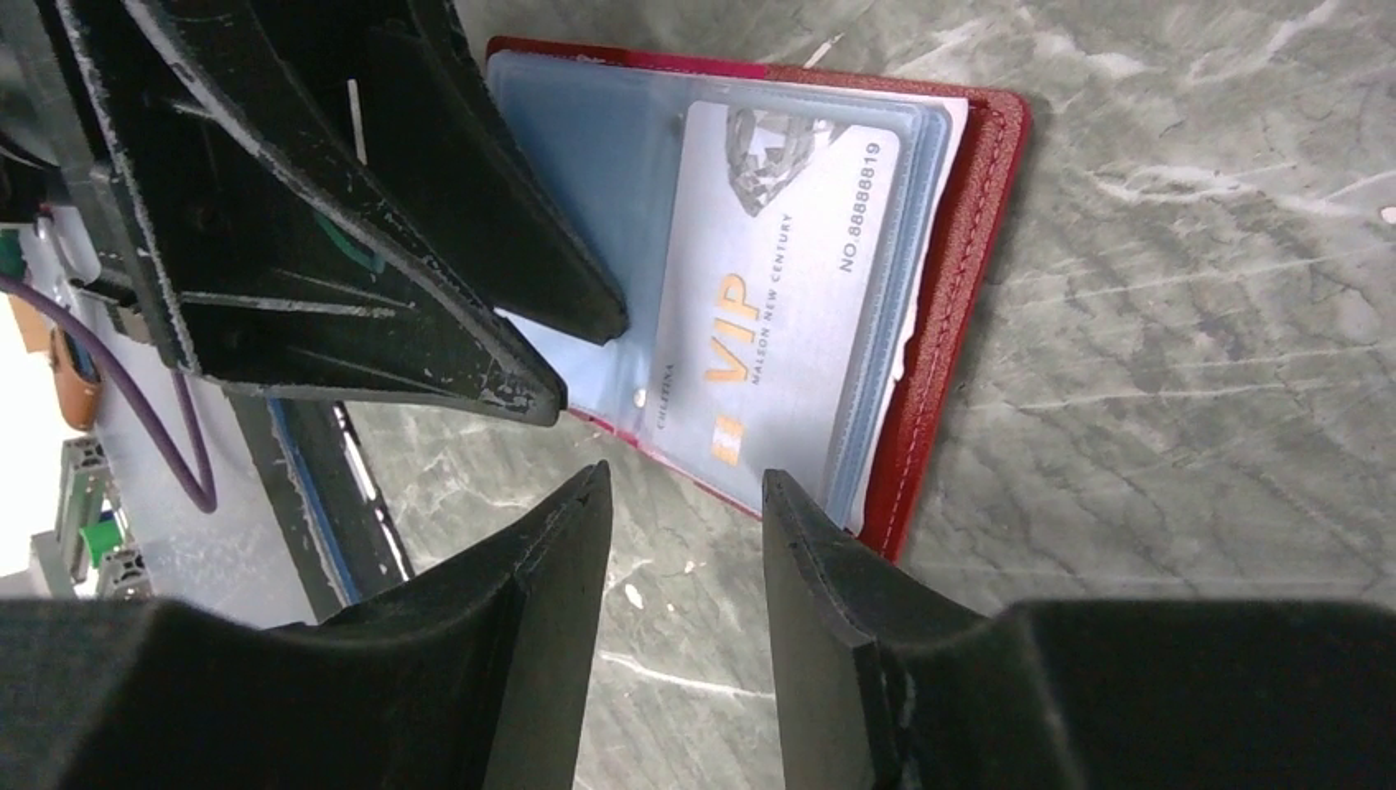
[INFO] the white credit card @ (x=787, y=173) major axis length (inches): 3.5
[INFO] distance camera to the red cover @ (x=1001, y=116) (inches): 5.1
